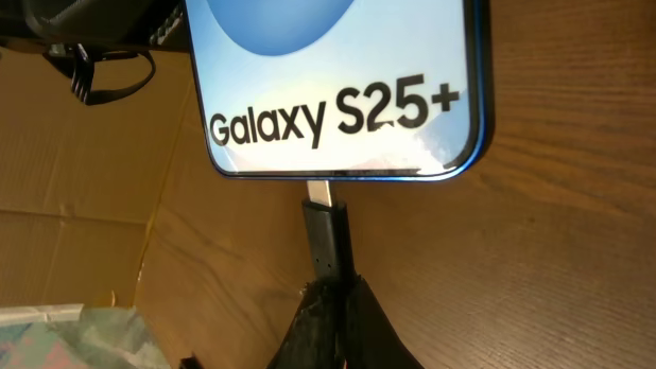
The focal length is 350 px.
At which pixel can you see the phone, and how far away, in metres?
(331, 77), 0.068 metres

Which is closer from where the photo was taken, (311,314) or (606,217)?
(311,314)

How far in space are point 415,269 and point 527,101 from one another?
0.583 feet

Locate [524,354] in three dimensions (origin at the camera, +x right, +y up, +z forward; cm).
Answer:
(14.5, -12.6, 25.3)

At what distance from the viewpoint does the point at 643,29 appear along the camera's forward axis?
24.1cm

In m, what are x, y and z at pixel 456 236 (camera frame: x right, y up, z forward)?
(0.115, -0.047, 0.307)

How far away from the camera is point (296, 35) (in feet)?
0.226

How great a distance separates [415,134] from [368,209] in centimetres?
32.3

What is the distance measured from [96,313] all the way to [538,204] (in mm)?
928

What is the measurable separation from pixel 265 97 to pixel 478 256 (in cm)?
26.8

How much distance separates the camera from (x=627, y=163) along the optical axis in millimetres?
232

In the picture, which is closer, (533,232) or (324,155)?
(324,155)

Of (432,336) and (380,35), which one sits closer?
(380,35)

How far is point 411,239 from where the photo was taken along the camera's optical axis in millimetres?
338

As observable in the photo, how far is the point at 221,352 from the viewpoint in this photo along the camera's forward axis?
532 millimetres

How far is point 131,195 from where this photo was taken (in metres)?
0.801

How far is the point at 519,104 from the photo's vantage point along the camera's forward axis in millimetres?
290

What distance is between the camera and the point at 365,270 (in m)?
0.369
